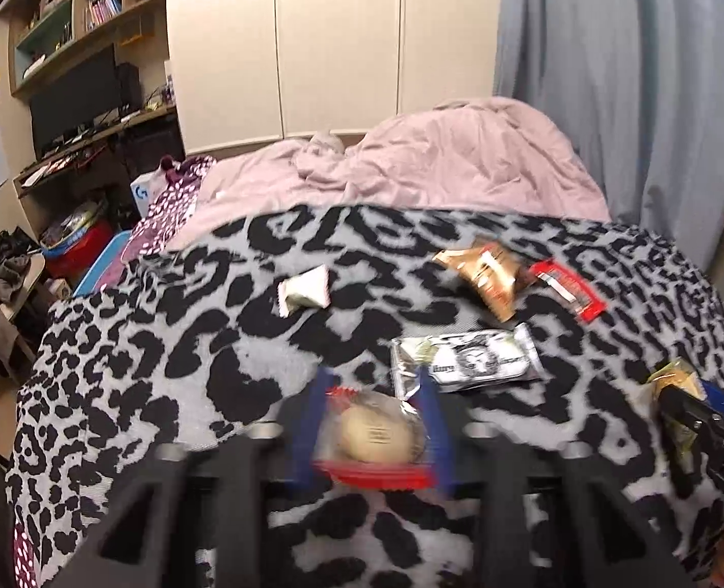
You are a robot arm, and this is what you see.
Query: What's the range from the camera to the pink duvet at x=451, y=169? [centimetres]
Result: 72.6 cm
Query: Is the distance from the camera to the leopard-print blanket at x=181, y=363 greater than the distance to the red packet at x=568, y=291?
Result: no
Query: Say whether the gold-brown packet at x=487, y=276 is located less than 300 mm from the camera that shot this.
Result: yes
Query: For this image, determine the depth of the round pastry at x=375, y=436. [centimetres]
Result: 10.1 cm
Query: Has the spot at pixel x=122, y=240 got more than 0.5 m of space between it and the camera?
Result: yes
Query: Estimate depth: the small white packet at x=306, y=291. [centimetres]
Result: 21.2 cm
